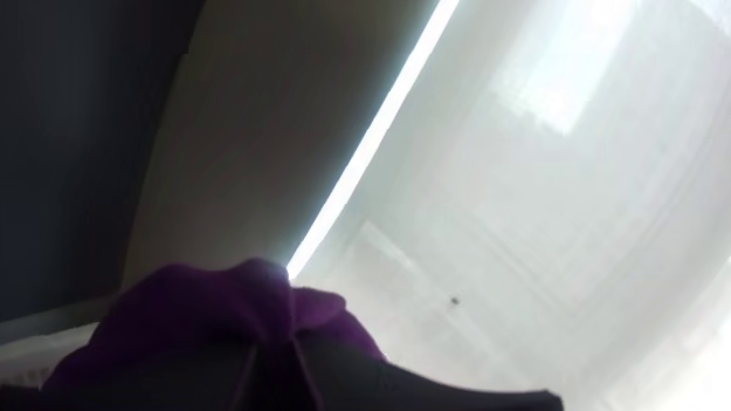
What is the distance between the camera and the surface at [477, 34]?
~0.56 metres
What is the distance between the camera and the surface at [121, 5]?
~0.71 metres
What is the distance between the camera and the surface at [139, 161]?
~0.98 metres
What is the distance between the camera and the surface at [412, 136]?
~0.63 metres
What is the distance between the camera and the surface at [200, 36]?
~0.86 metres
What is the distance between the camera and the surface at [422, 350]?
~0.64 metres
